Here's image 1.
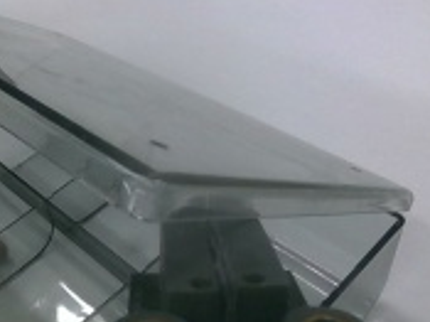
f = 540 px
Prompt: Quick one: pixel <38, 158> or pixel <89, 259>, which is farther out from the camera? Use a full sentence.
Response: Comparing pixel <89, 259> with pixel <38, 158>, the object at greater depth is pixel <38, 158>.

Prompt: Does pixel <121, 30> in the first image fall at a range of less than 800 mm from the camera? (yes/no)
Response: Yes

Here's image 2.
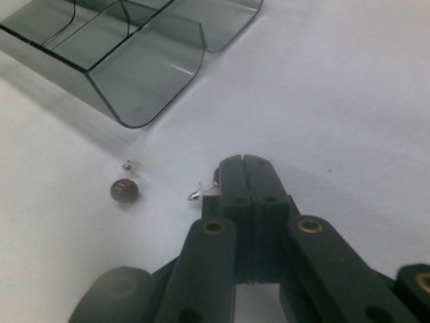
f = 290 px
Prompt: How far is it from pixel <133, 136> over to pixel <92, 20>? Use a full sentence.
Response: The real-world distance between pixel <133, 136> and pixel <92, 20> is approximately 114 mm.

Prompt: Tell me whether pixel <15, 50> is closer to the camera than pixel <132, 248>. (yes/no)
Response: No

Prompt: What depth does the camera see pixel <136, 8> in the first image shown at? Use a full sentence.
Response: Seen from the camera, pixel <136, 8> in the first image shown lies at a depth of 384 mm.

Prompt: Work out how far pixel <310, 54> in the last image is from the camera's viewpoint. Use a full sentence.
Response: Judging by eye, pixel <310, 54> in the last image is 154 mm from the camera.

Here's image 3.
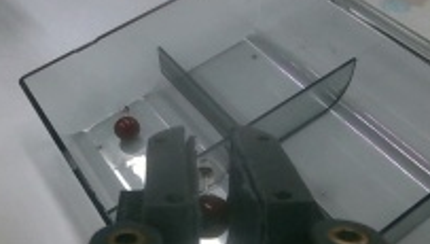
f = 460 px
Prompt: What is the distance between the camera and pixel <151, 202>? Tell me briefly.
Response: The distance from the camera to pixel <151, 202> is 75 mm.

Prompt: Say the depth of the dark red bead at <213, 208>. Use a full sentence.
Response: The distance between the lens and the dark red bead at <213, 208> is 96 mm.

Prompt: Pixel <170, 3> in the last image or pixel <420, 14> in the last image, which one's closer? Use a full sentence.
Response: Of pixel <170, 3> in the last image and pixel <420, 14> in the last image, the one nearer the lens is pixel <170, 3> in the last image.

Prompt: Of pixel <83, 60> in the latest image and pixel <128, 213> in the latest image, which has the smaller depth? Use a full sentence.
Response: Of pixel <83, 60> in the latest image and pixel <128, 213> in the latest image, nearest the camera position is pixel <128, 213> in the latest image.

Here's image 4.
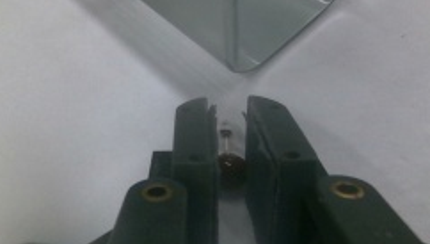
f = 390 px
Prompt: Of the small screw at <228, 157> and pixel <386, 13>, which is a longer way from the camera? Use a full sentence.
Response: Checking the small screw at <228, 157> against pixel <386, 13>, the farther from the camera turns out to be pixel <386, 13>.

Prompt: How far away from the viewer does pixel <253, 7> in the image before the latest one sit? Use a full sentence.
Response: Pixel <253, 7> in the image before the latest one sits 228 mm from the camera.

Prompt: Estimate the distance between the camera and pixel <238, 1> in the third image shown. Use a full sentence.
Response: The distance from the camera to pixel <238, 1> in the third image shown is 219 mm.

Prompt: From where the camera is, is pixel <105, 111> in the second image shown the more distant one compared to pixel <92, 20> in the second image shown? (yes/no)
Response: No

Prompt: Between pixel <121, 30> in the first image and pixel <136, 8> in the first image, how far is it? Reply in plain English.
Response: Straight-line distance, pixel <136, 8> in the first image to pixel <121, 30> in the first image: 30 mm.

